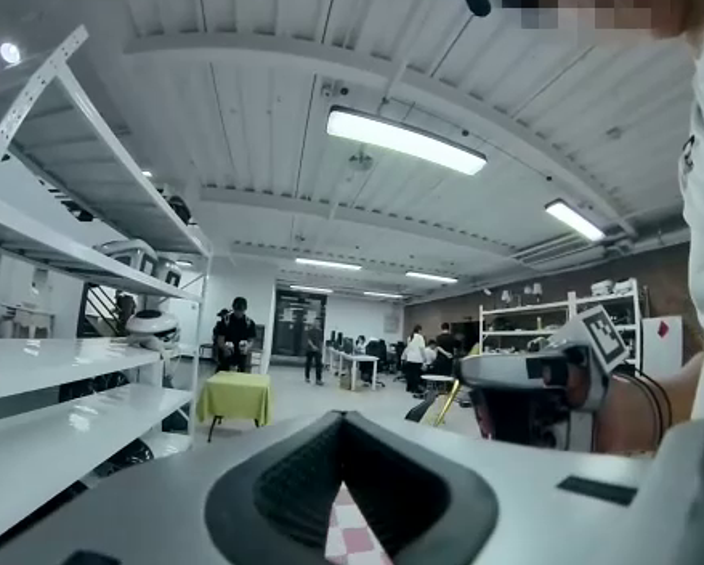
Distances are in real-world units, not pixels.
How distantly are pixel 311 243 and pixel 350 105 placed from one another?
2.997 metres

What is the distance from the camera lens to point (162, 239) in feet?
5.231

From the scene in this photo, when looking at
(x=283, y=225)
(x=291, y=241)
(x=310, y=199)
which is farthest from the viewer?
(x=291, y=241)

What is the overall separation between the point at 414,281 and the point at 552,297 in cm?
269.8

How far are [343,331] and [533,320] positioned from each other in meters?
3.797

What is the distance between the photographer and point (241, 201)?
277.7 centimetres

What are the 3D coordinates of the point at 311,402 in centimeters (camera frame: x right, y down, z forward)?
(-67.7, 207.2, 387.0)

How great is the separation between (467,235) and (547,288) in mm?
1959

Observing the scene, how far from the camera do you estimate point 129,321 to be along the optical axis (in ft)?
3.945

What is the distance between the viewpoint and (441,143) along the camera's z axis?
1.514 meters

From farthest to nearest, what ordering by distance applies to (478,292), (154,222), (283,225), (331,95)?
(478,292) > (283,225) > (331,95) > (154,222)

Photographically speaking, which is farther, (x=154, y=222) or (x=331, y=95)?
(x=331, y=95)

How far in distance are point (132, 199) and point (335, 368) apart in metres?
5.037

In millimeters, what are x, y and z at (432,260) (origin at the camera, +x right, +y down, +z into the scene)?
(1660, -454, 4931)

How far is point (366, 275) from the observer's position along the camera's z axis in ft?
16.355

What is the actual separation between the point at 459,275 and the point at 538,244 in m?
1.788

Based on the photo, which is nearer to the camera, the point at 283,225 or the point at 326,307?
the point at 283,225

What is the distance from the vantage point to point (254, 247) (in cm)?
444.8

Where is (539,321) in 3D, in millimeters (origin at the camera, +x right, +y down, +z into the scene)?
(3281, 646, 3665)

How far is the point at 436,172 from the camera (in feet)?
7.778

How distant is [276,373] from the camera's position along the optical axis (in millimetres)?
5187

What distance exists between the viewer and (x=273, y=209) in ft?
9.483

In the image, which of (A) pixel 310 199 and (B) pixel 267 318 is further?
(B) pixel 267 318
